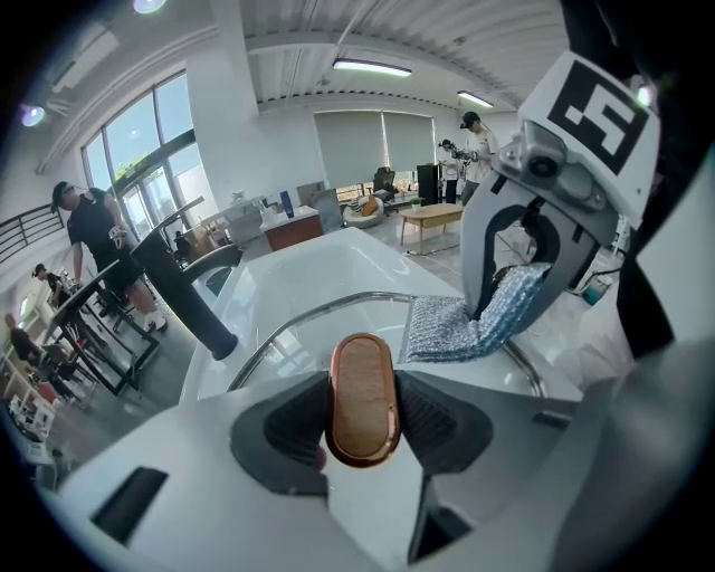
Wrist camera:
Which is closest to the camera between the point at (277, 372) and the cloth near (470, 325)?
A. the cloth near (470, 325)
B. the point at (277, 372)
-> A
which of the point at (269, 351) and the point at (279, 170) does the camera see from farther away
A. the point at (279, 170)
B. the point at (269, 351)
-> A
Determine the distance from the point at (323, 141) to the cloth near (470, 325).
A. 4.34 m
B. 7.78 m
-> A
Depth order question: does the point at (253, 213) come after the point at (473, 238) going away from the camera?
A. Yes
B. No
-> A
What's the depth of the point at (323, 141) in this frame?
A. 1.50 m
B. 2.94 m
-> B
